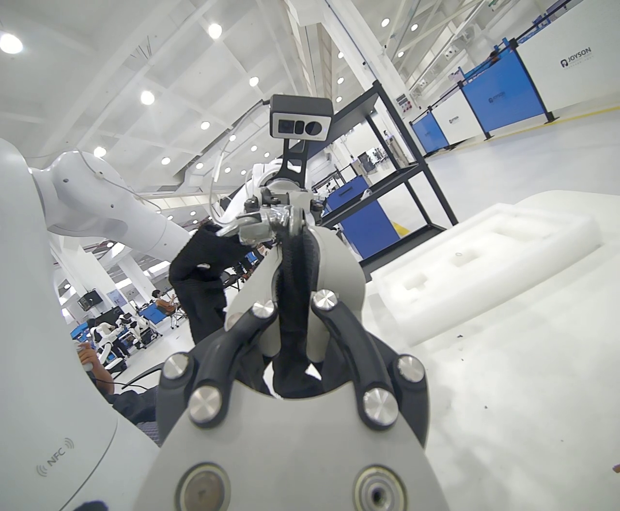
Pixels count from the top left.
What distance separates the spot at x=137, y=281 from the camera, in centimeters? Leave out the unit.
550.6
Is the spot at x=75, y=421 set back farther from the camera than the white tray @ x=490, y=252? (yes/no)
No
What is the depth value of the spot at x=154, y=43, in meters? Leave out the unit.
3.076
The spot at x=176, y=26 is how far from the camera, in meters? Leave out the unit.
3.032
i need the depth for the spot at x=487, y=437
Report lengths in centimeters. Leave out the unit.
19.0
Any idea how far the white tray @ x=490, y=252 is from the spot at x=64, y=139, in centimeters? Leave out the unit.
545.5
